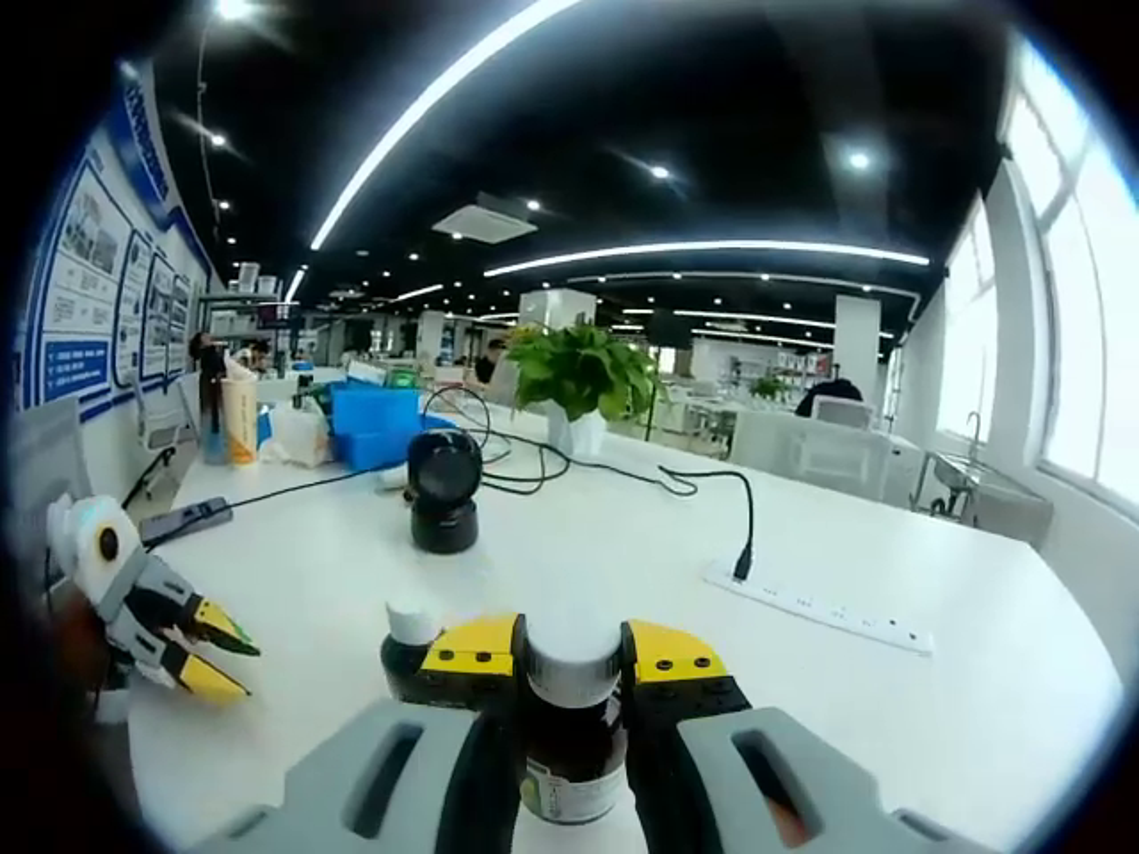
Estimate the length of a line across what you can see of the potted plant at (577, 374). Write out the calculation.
Physical span ≈ 27.1 cm
Edges: (537, 328), (616, 419)
Span in the image = √((616 − 537)² + (419 − 328)²) = 121 px
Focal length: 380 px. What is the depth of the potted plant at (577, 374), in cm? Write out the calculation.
Distance from the camera = focal length × physical span ÷ span in the image = 380 × 27.1 ÷ 121 = 85.1 cm
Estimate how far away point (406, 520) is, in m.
0.46
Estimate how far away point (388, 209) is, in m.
3.46
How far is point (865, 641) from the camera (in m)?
0.26
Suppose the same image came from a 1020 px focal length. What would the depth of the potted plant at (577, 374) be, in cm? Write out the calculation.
Distance from the camera = focal length × physical span ÷ span in the image = 1020 × 27.1 ÷ 121 = 228.4 cm
